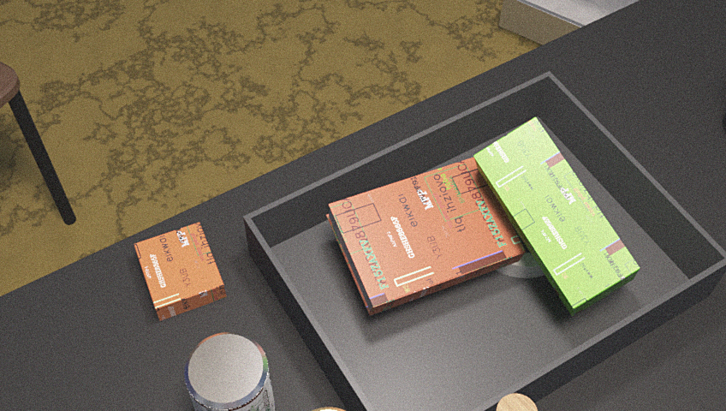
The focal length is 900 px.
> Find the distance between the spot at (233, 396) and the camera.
Around 78.5 cm.
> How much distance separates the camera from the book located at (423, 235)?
That's 93.2 cm.
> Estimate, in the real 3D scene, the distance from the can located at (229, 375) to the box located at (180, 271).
Somewhere around 19.0 cm.
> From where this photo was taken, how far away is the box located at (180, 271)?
Maybe 95.1 cm.
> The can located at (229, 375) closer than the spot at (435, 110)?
Yes.
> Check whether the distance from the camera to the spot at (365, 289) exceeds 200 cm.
No.
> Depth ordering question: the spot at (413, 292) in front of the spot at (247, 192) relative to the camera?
Yes.
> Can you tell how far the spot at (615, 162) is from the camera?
Around 100.7 cm.
